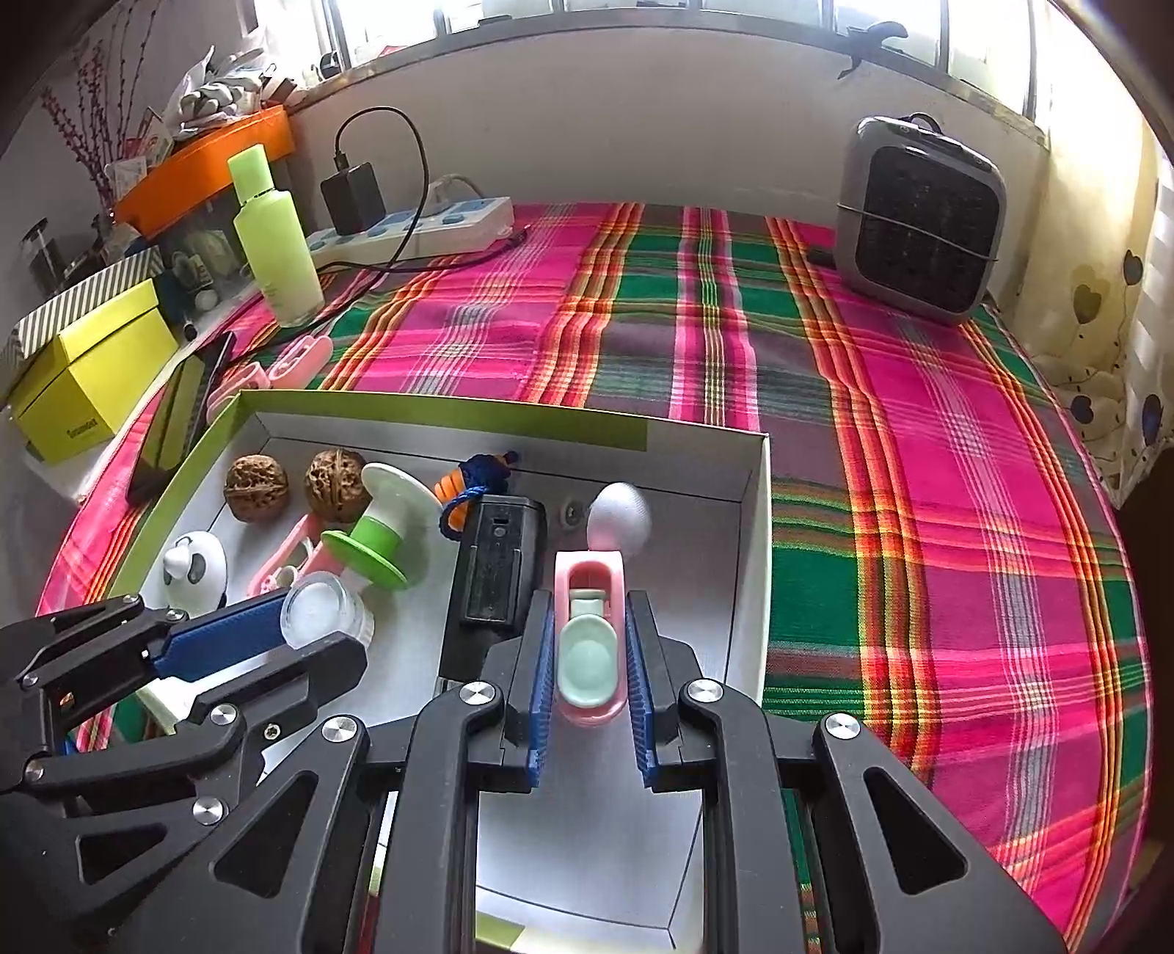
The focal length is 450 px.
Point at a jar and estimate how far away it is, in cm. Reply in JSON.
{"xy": [320, 610], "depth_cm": 11.5}
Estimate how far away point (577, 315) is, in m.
0.23
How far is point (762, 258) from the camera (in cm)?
27.8
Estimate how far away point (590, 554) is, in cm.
11.7
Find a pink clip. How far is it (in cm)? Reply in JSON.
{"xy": [588, 661], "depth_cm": 10.2}
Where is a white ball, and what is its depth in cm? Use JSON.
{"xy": [621, 518], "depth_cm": 12.8}
